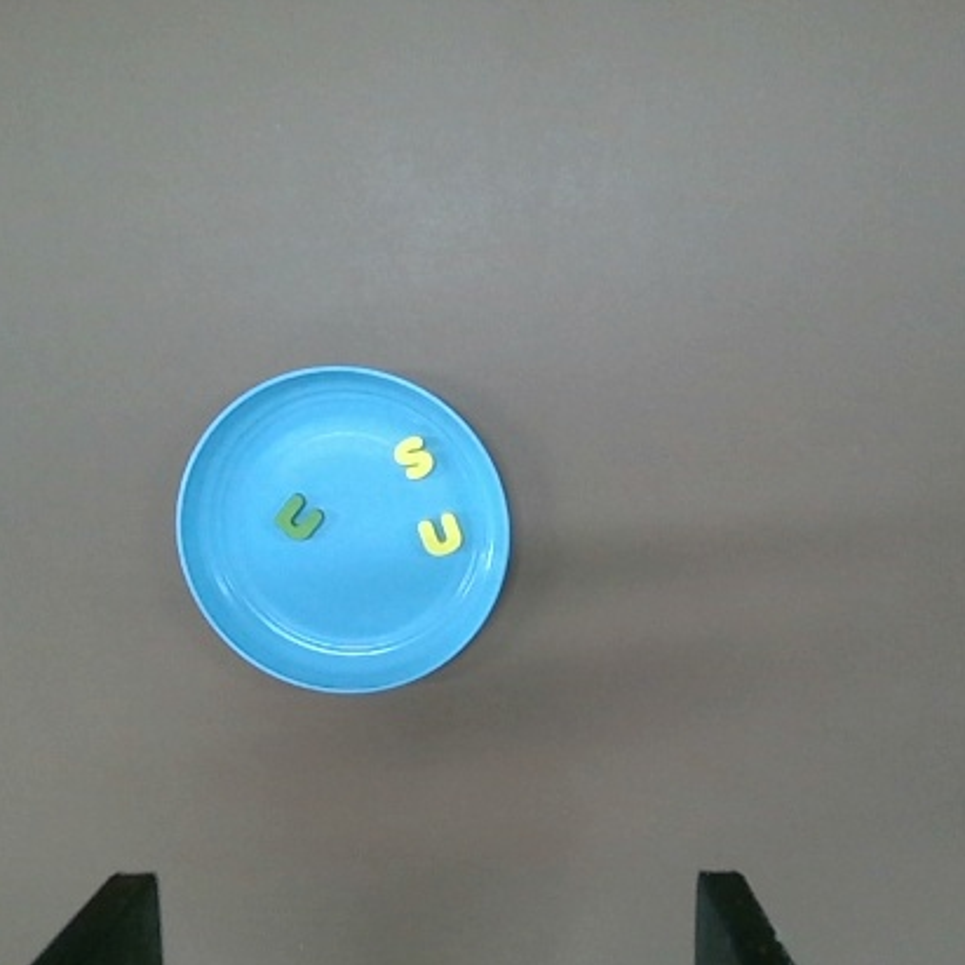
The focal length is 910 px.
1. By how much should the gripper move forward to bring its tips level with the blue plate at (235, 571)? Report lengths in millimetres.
395 millimetres in the pointing direction.
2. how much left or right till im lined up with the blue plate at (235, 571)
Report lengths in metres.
Best guess: 0.145 metres to the left.
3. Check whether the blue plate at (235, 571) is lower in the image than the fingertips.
No.
